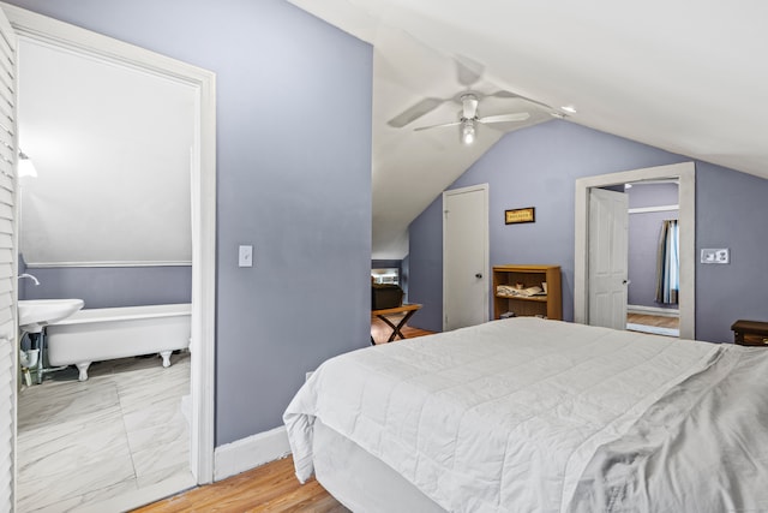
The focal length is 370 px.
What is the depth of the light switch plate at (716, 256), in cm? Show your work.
Edge pixels: (699, 256), (729, 256)
True size ≈ 25.7 cm
Apparent size = 729 - 699 = 30 px
Distance from the camera = focal length · true size / apparent size = 370 · 25.7 / 30 = 317.0 cm
